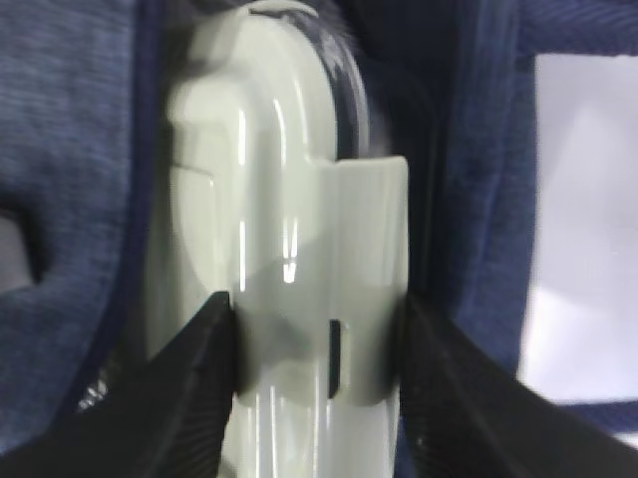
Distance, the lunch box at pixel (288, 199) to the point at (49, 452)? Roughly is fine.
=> around 55 millimetres
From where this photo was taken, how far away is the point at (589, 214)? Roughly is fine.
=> around 218 millimetres
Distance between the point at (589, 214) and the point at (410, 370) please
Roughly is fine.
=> around 158 millimetres
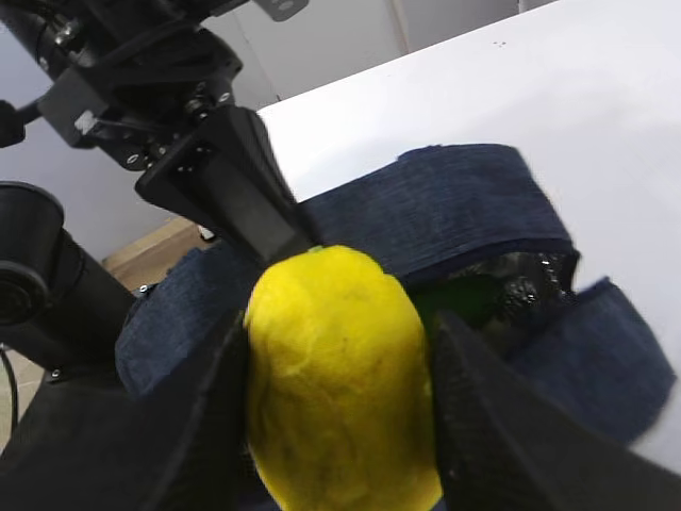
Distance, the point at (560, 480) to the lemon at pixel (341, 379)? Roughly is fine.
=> around 48 millimetres
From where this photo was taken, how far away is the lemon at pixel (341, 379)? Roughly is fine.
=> around 102 millimetres
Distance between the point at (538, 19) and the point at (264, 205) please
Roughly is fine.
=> around 570 millimetres
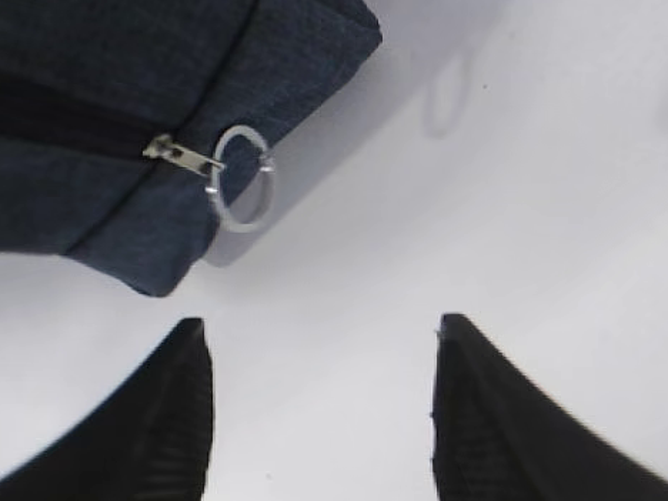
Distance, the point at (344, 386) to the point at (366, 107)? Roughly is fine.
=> around 103 millimetres
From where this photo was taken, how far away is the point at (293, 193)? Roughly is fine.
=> around 268 millimetres
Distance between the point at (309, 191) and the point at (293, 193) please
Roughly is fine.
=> around 7 millimetres
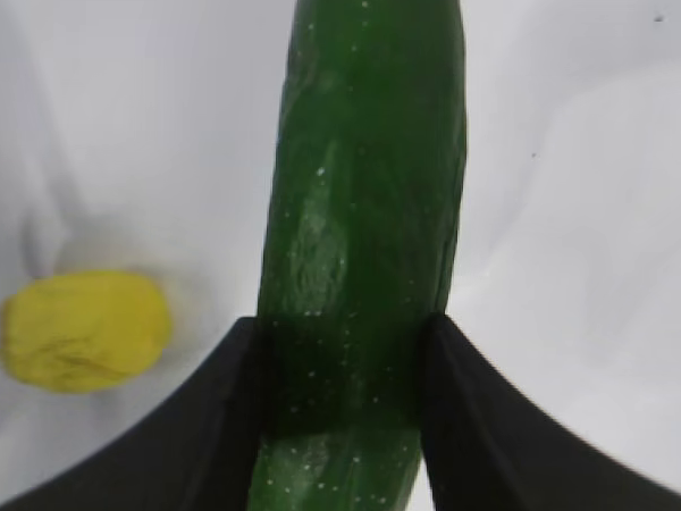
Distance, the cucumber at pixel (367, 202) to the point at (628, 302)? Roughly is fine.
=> around 172 millimetres
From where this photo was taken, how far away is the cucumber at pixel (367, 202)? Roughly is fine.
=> around 104 millimetres
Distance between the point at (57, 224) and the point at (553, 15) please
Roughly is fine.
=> around 234 millimetres
